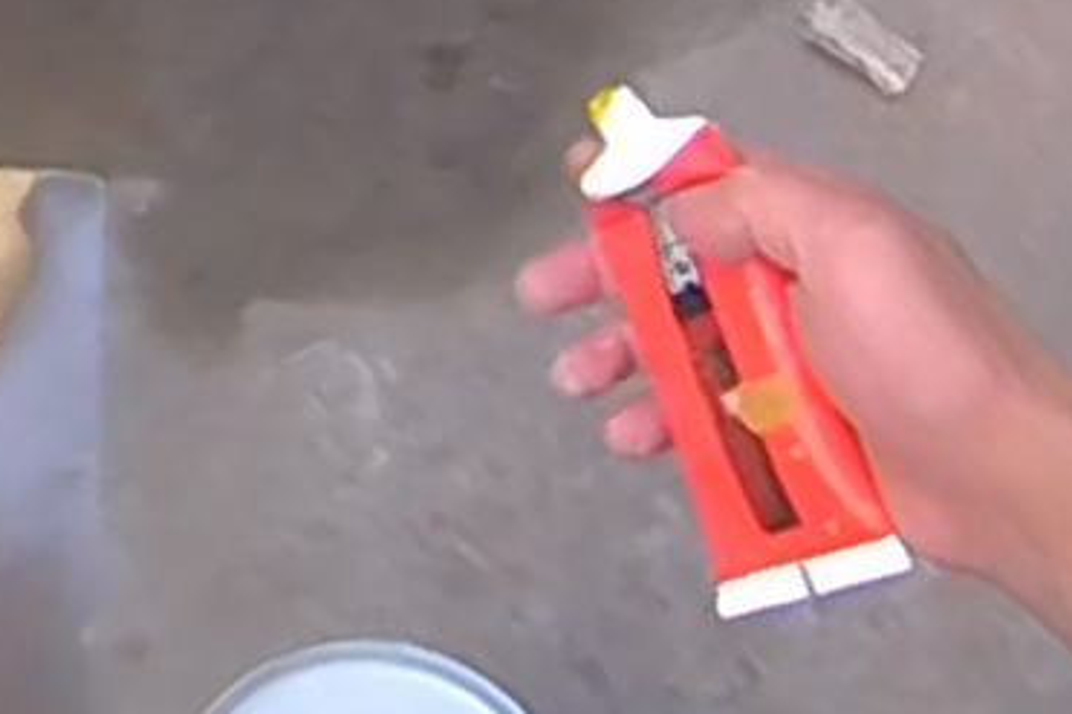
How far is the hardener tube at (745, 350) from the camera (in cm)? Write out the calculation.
Endpoints: (630, 86), (802, 604)
True span ≈ 13.6 cm
Span in pixels = √((802 − 630)² + (604 − 86)²) = 546 px
Focal length ≈ 2090 px
Distance from the camera = focal length × true span / span in pixels = 2090 × 13.6 / 546 = 52.1 cm
